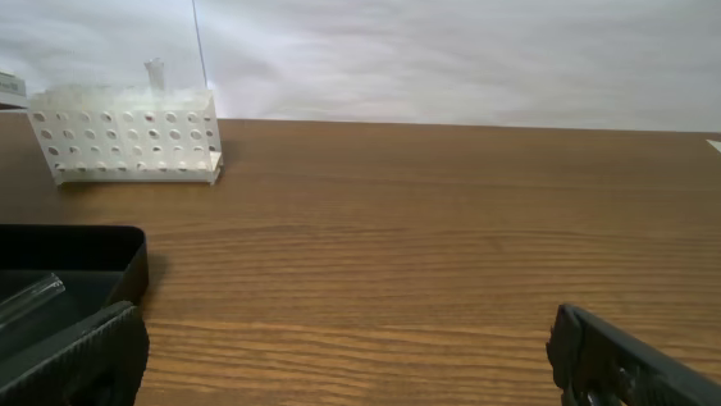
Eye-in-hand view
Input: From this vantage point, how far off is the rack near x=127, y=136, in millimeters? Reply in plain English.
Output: The depth of the rack near x=127, y=136 is 431 mm.
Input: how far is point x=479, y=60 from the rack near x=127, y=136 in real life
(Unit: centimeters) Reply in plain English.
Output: Point x=479, y=60 lies at a distance from the rack near x=127, y=136 of about 45.2 cm.
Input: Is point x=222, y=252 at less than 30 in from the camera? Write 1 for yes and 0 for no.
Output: 1
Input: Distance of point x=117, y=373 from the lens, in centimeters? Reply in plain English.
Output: Relative to the camera, point x=117, y=373 sits at a depth of 8.3 cm.
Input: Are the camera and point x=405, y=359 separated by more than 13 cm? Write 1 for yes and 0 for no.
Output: 1
